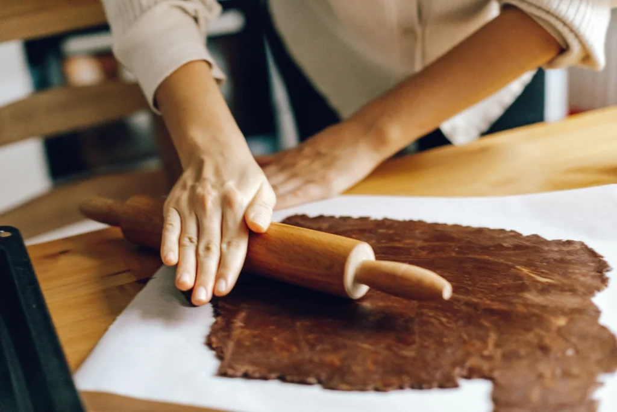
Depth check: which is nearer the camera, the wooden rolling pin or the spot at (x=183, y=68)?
The wooden rolling pin
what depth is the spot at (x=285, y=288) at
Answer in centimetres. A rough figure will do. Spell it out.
Eighty-eight centimetres
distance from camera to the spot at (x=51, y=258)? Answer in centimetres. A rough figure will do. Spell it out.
One hundred one centimetres
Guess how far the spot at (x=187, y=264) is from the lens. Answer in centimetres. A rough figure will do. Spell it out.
Eighty-eight centimetres
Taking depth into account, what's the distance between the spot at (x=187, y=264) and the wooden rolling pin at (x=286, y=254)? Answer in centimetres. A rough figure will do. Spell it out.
Ten centimetres
